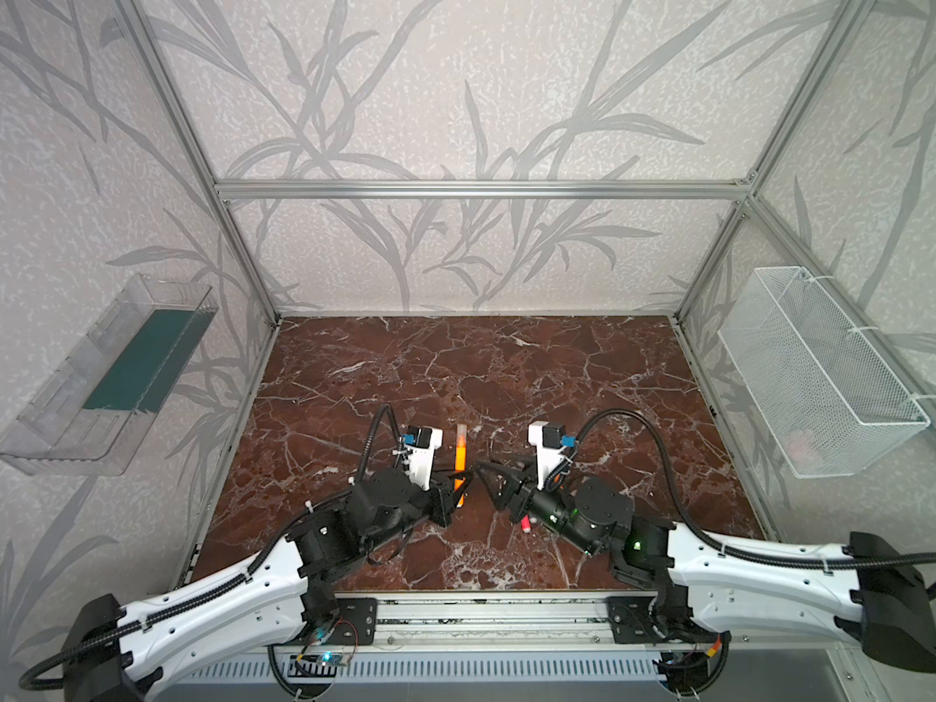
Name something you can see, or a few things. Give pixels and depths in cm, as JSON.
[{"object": "aluminium base rail", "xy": [573, 621], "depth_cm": 76.6}, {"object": "white wire mesh basket", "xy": [821, 413], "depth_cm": 78.5}]
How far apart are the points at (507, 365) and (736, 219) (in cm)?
63.9
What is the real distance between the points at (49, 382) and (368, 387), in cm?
59.6
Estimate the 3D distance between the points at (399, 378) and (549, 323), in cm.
44.9
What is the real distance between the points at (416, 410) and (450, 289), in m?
0.375
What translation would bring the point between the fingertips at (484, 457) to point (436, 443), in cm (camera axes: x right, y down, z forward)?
-7.5, -2.8, -3.1
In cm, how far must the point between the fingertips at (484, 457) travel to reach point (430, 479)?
9.8
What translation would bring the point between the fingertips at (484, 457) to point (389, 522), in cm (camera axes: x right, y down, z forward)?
-13.0, 5.6, -12.3
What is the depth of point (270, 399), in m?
1.062
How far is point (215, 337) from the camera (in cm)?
101.8
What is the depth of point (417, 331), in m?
1.197
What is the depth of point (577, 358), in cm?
114.7
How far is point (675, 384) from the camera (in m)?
1.090
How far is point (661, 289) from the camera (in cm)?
122.9
